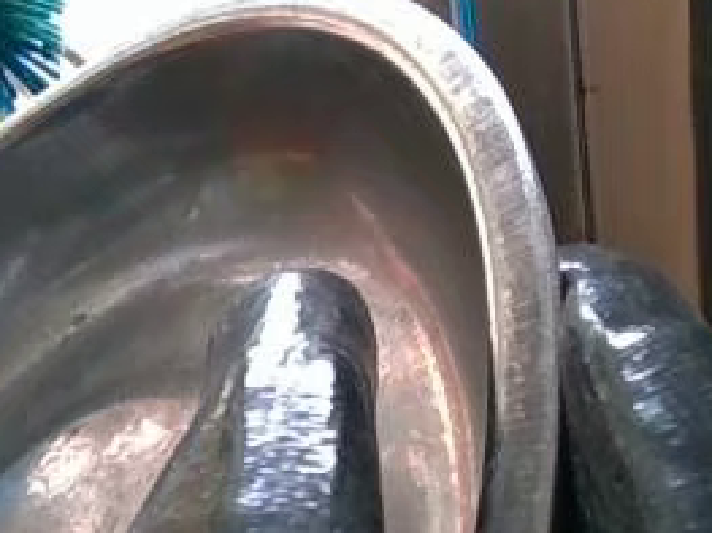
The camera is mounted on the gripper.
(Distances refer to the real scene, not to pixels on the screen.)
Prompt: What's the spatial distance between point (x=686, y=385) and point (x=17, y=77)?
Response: 0.352 m

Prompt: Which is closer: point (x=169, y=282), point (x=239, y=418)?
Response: Point (x=239, y=418)

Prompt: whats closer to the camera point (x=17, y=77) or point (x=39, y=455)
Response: Point (x=39, y=455)

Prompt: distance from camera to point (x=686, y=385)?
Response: 0.070 m

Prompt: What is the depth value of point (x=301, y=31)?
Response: 0.151 m

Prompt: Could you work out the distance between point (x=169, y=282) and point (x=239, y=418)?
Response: 0.136 m

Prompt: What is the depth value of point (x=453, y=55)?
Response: 0.118 m

